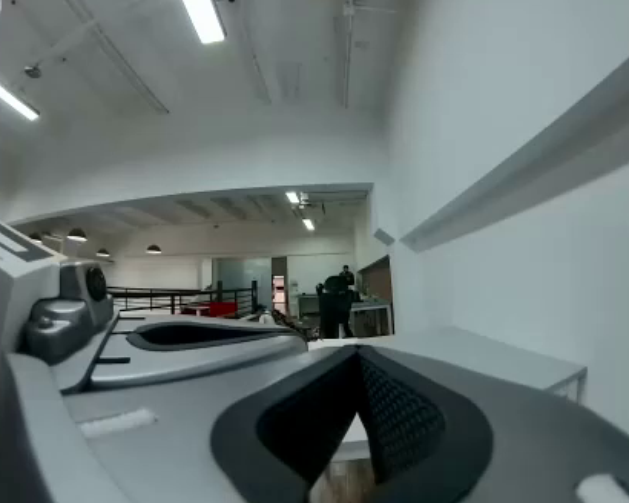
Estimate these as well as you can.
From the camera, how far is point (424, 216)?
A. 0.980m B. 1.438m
B
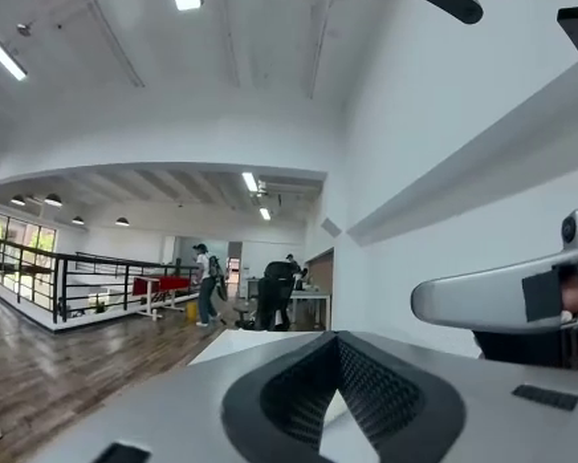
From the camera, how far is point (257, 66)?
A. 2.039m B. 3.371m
A
